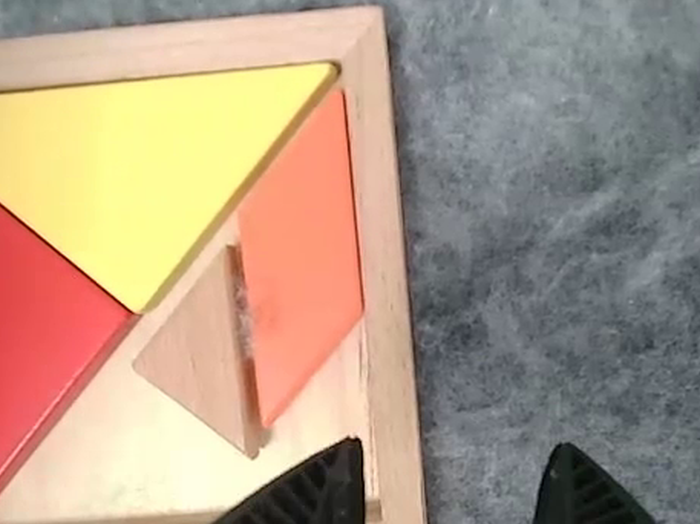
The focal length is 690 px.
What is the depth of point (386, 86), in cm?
15.4
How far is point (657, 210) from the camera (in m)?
0.162
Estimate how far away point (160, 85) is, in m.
0.154
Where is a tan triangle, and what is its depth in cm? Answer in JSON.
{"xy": [193, 359], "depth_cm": 16.4}
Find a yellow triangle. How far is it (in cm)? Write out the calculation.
Location: (121, 169)
Edge pixels: (122, 83), (143, 309)
Apparent size = sqrt((143 - 122)**2 + (309 - 83)**2) = 227 px
Real size ~ 5.0 cm
Depth = focal length * real size / apparent size = 690 * 5.0 / 227 = 15.2 cm
